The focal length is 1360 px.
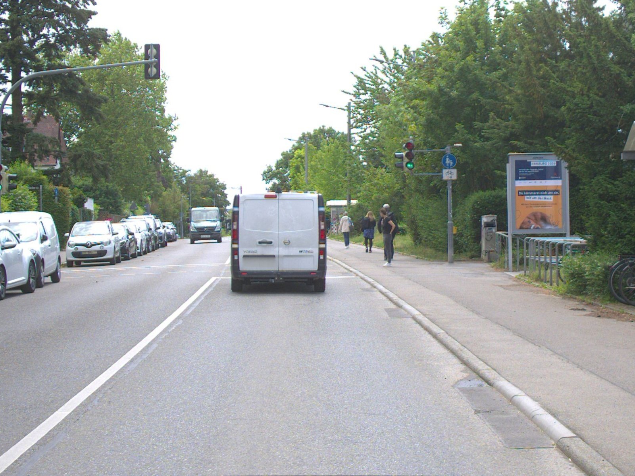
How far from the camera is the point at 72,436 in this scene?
9.20 meters

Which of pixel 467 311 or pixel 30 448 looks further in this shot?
pixel 467 311

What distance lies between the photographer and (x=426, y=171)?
4755 centimetres

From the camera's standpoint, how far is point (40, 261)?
2841 centimetres

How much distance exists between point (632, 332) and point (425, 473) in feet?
30.3

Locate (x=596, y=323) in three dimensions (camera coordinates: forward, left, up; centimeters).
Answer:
(1812, -372, -113)

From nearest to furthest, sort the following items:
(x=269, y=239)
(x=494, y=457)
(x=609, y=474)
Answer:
(x=609, y=474) → (x=494, y=457) → (x=269, y=239)

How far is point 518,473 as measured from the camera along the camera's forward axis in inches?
316

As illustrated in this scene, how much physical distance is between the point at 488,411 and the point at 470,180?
1346 inches

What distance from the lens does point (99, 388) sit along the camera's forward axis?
39.0 feet

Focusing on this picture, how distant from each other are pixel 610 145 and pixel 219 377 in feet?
40.4

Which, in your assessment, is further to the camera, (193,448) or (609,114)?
(609,114)

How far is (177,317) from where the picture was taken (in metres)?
19.4

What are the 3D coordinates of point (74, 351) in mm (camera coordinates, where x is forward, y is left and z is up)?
(14951, 2668, -1240)

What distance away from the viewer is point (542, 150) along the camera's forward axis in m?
35.0

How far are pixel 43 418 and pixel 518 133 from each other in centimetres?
2726

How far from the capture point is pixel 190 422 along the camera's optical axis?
9.94 meters

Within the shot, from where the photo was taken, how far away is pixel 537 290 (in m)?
25.4

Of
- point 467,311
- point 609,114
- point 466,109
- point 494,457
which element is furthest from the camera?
point 466,109

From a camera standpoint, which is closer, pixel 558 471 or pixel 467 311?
pixel 558 471

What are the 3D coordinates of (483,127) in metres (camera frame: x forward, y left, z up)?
(43.94, -5.37, 3.56)

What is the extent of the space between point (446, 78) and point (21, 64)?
126 ft

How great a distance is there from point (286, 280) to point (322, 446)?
53.5 feet
